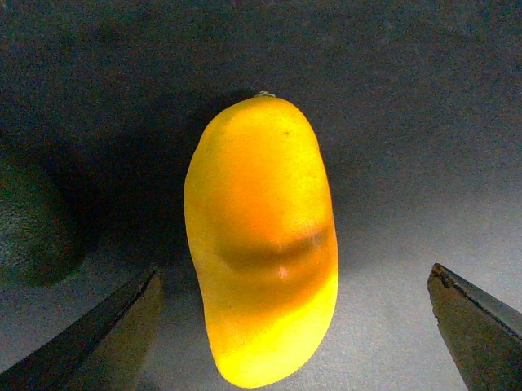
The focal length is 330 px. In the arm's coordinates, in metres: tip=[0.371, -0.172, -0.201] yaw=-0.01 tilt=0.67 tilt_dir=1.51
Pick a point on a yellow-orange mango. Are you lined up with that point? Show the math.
Yellow-orange mango: pixel (261, 245)
Where the gripper would land, going straight down: (283, 269)
Gap right in the picture ≈ -0.008 m
Gap up in the picture ≈ 0.008 m
Picture right, in the arm's axes = (cos(yaw), sin(yaw)) = (cos(-0.01), sin(-0.01)) = (1.000, -0.010)
Picture up, in the arm's axes = (-sin(yaw), cos(yaw)) = (0.010, 1.000)
Move = gap right * picture right + gap up * picture up = -0.008 * (1.000, -0.010) + 0.008 * (0.010, 1.000) = (-0.008, 0.008) m
Target = tip + move = (0.371, -0.172) + (-0.008, 0.008) = (0.363, -0.164) m
Distance to move = sqrt((-0.008)^2 + 0.008^2) = 0.011 m
Lined up (within 0.02 m)? 0.011 < 0.02, so yes
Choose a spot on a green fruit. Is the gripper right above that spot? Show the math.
Green fruit: pixel (28, 221)
Where the gripper would land, going straight down: (283, 269)
Gap right in the picture ≈ -0.094 m
Gap up in the picture ≈ 0.016 m
Picture right, in the arm's axes = (cos(yaw), sin(yaw)) = (cos(-0.01), sin(-0.01)) = (1.000, -0.010)
Picture up, in the arm's axes = (-sin(yaw), cos(yaw)) = (0.010, 1.000)
Move = gap right * picture right + gap up * picture up = -0.094 * (1.000, -0.010) + 0.016 * (0.010, 1.000) = (-0.094, 0.017) m
Target = tip + move = (0.371, -0.172) + (-0.094, 0.017) = (0.277, -0.155) m
Distance to move = sqrt((-0.094)^2 + 0.017^2) = 0.096 m
Lined up (within 0.02 m)? 0.096 >= 0.02, so no
